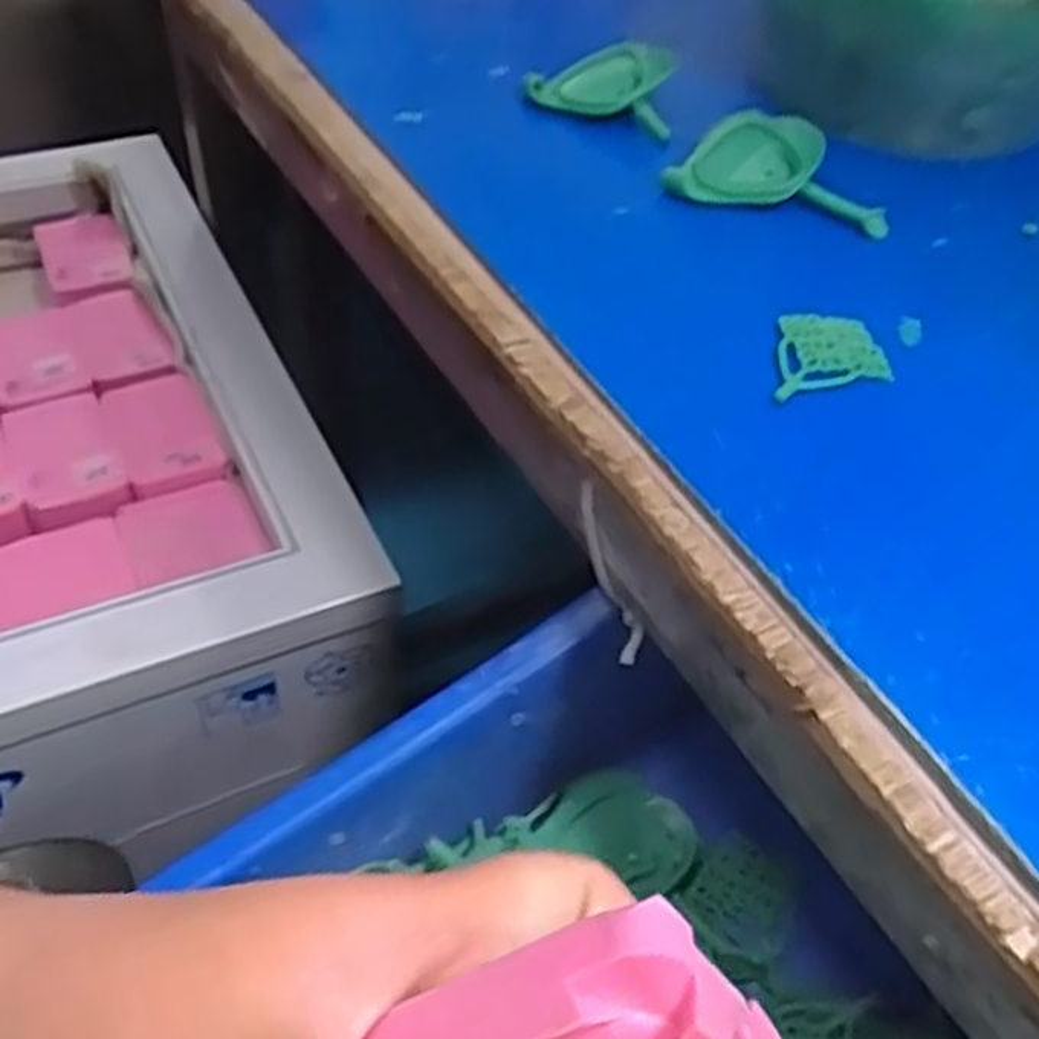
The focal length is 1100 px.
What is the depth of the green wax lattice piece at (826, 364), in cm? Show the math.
Endpoints: (776, 364), (890, 364)
Real size ≈ 3.2 cm
Size in pixels = 890 - 776 = 114 px
Depth = focal length × real size / size in pixels = 1100 × 3.2 / 114 = 30.9 cm
